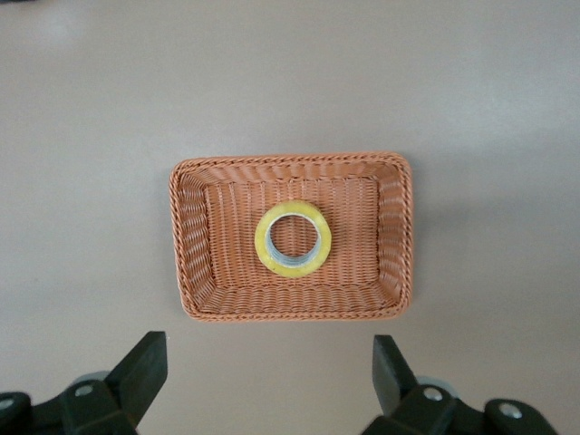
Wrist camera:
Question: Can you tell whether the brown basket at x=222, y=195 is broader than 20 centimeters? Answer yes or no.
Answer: Yes.

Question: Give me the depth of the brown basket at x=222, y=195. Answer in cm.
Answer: 56 centimeters.

